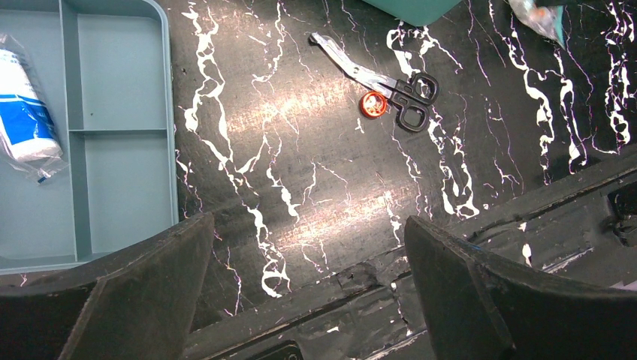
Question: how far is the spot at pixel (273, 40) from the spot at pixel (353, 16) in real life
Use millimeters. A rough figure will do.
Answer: 86

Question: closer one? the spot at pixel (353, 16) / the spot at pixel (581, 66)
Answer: spot at pixel (353, 16)

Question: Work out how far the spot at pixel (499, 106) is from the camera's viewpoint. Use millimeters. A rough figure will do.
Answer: 360

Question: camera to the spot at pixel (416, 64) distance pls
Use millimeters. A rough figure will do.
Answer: 338

